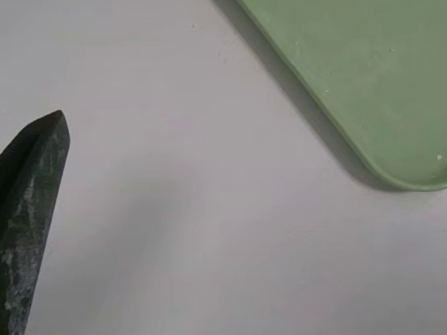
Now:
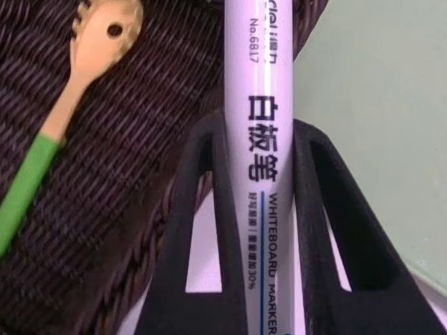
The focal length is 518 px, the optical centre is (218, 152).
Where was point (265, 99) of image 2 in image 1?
out of view
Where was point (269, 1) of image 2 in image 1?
out of view
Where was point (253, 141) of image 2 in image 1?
out of view
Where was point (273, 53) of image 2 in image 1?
out of view
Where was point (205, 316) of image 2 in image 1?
on the gripper
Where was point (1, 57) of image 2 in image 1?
out of view
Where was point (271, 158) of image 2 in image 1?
out of view
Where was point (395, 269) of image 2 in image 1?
on the gripper
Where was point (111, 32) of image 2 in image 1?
out of view
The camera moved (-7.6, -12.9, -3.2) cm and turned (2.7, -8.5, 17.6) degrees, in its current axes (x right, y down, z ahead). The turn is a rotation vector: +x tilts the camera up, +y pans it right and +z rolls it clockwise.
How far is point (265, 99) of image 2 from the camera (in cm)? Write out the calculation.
In image 1: out of view, so can't triangulate
Depth ≈ 15.5 cm
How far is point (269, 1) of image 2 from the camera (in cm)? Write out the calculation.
In image 1: out of view, so can't triangulate
Depth ≈ 15.5 cm
